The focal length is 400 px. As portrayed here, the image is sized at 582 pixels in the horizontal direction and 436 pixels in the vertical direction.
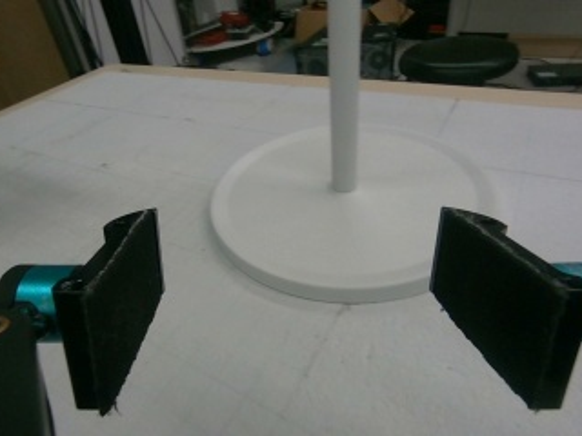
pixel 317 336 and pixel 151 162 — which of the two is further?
pixel 151 162

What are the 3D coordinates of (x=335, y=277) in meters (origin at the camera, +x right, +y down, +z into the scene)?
(0.025, 0.035, 0.235)

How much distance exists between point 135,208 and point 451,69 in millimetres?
1022

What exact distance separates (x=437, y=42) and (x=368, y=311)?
1274mm

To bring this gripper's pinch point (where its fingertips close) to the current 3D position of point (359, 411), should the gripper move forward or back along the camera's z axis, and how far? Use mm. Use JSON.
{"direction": "forward", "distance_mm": 71}

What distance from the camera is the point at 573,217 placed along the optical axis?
0.28 meters

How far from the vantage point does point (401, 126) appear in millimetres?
401

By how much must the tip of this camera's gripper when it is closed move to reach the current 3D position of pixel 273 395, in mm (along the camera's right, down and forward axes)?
(-7, 80, 79)

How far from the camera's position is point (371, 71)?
70.40 inches

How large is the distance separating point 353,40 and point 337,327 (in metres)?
0.17

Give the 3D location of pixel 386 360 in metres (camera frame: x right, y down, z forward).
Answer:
(0.047, 0.072, 0.203)

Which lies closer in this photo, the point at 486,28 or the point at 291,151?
the point at 291,151

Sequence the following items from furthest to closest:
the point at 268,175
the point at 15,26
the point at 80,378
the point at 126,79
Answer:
the point at 15,26
the point at 126,79
the point at 268,175
the point at 80,378

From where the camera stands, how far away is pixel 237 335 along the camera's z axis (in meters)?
0.22

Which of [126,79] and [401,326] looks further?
[126,79]

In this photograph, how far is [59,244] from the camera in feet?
0.98

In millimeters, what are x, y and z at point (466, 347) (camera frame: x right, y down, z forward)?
(87, 65, 206)

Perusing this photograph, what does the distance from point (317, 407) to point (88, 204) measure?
0.27 m

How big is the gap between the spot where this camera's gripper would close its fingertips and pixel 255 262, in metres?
0.14

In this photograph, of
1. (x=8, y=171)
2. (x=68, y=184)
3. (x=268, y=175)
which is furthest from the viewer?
(x=8, y=171)

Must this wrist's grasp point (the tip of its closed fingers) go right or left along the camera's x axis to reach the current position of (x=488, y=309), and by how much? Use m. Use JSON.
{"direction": "right", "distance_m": 0.042}

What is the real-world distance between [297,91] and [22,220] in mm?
341

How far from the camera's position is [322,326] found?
0.22 m

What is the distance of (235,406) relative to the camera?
0.19 m

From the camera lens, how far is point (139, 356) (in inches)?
8.40

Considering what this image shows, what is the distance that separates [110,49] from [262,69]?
4.832 ft

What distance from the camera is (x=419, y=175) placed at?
1.020 ft
